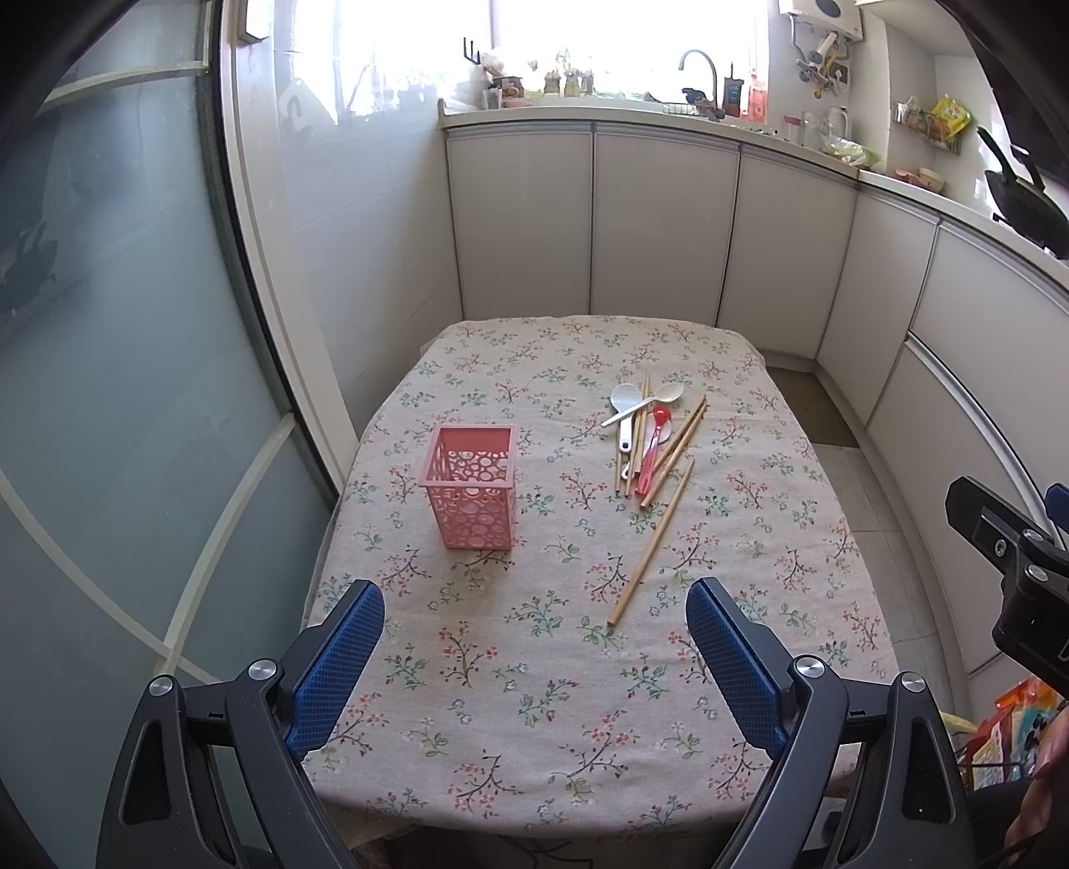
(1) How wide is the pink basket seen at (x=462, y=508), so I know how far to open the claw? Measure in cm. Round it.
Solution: It's about 8 centimeters across.
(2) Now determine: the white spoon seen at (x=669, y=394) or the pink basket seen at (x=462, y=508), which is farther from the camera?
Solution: I think the white spoon.
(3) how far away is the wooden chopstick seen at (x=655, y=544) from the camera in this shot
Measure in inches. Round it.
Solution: The wooden chopstick seen at (x=655, y=544) sits about 16 inches away.
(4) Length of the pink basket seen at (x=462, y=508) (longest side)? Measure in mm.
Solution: 118 millimeters.
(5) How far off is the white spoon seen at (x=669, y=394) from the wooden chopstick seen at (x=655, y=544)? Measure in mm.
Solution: That's roughly 274 millimeters.
